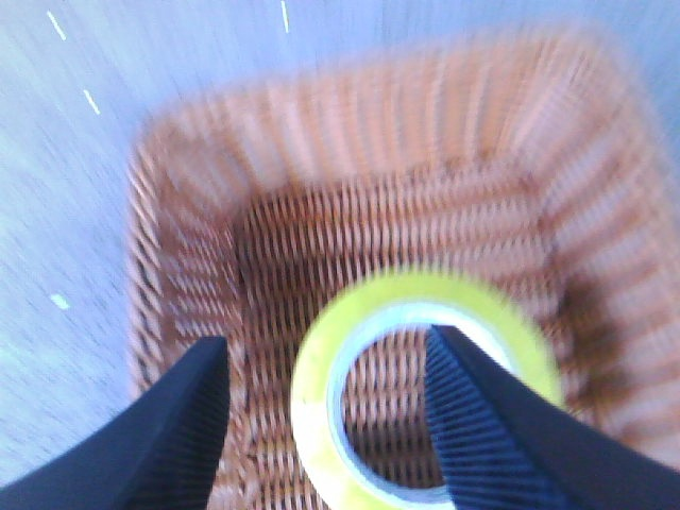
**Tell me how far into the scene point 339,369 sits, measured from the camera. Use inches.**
10 in

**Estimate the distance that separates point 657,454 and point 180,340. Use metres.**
0.23 m

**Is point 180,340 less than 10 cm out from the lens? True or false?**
false

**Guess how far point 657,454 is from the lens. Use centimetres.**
23 cm

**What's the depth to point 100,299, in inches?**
13 in

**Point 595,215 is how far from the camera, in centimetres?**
26 cm

